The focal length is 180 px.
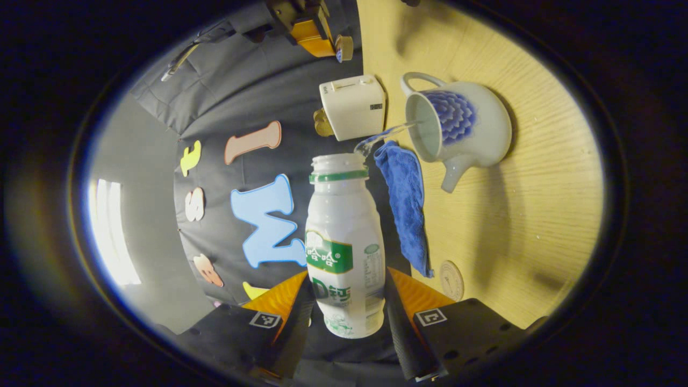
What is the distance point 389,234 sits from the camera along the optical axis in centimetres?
56.3

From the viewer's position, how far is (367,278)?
10.2 centimetres

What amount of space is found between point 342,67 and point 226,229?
99.9cm

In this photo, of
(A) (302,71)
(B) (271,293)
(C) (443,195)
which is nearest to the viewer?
(B) (271,293)

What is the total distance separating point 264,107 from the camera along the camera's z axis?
661 millimetres

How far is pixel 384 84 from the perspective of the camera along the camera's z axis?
37.9 centimetres

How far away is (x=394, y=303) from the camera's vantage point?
0.09 meters

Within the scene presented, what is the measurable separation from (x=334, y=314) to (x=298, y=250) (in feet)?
1.70

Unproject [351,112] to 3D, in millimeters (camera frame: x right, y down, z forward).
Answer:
(18, -259, 414)

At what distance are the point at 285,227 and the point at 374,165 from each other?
40.8 centimetres

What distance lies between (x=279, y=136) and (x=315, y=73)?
38.9 centimetres

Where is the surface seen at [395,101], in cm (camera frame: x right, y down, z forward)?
(12.8, -27.6, 36.4)

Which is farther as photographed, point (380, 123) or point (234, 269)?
point (234, 269)

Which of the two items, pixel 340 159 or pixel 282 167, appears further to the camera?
pixel 282 167

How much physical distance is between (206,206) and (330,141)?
720 mm

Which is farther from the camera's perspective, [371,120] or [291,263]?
[291,263]

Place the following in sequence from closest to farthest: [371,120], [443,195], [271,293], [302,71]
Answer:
[271,293]
[443,195]
[371,120]
[302,71]

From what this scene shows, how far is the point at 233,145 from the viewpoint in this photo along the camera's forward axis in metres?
0.67

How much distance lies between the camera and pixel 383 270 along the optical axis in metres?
0.11

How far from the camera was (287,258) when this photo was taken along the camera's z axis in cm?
58.7

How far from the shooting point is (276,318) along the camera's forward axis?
65mm

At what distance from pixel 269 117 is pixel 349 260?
2.613ft

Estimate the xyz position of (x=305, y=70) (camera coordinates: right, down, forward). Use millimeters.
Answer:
(-188, -669, 582)
